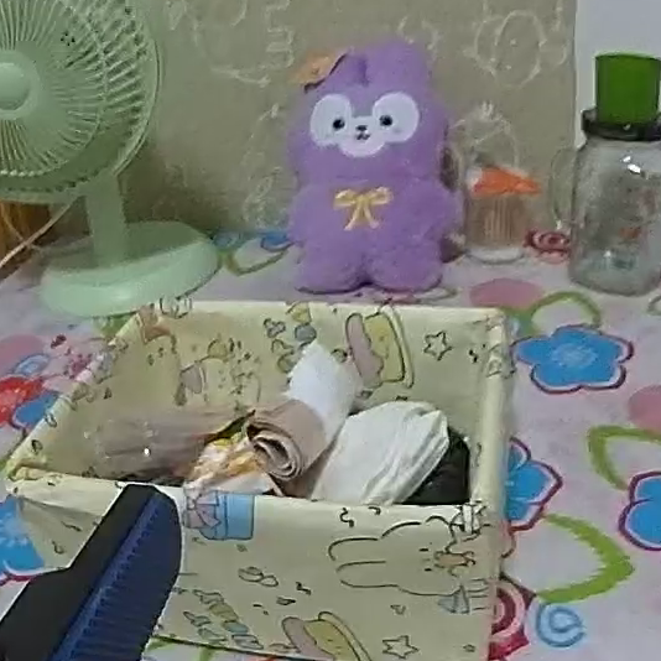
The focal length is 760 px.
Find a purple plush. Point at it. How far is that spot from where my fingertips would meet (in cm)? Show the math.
Where the fingertips would meet: at (432, 505), depth ≈ 12.9 cm
Purple plush: at (373, 214), depth ≈ 60.2 cm
Ahead = object depth - fingertip depth = 60.2 - 12.9 = 47.3 cm
Right of the fingertips ≈ -4.3 cm
Down from the fingertips ≈ -10.0 cm
Distance = sqrt(ahead^2 + right^2 + down^2) = sqrt(47.3^2 + (-4.3)^2 + (-10.0)^2) = 48.5 cm
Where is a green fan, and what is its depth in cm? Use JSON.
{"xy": [30, 47], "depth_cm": 46.7}
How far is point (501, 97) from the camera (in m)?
0.692
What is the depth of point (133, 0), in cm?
48.2
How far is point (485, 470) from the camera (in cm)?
26.9
